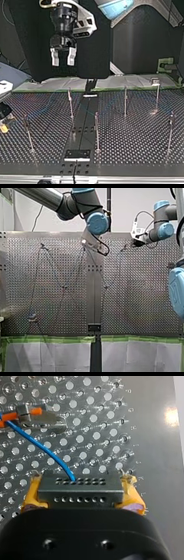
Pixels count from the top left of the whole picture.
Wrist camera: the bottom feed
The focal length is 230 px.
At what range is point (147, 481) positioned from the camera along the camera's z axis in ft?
1.012

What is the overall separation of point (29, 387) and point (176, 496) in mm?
238

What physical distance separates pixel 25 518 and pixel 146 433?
0.783ft

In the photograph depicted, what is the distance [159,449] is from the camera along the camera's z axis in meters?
0.301

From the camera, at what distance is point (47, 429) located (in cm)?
29.8

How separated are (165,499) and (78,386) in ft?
0.611

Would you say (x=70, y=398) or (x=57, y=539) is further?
(x=70, y=398)

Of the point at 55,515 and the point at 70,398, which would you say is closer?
the point at 55,515

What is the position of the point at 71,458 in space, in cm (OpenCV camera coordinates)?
(-2.7, -1.3, 30.5)

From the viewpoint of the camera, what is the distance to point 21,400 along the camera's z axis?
0.289 metres

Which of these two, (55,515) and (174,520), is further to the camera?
(174,520)

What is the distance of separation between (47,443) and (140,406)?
0.415 feet

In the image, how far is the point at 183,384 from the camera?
0.298 m

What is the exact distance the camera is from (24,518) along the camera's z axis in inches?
3.41

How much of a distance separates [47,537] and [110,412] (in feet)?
0.775

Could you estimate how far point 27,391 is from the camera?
0.961 ft

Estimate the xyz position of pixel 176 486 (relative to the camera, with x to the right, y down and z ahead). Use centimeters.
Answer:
(11.1, 2.4, 31.1)

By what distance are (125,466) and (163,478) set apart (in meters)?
0.053

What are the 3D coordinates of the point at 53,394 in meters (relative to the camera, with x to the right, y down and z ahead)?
(-0.049, -0.092, 0.293)

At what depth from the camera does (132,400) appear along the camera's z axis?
290mm

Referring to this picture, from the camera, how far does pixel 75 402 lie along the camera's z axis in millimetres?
293
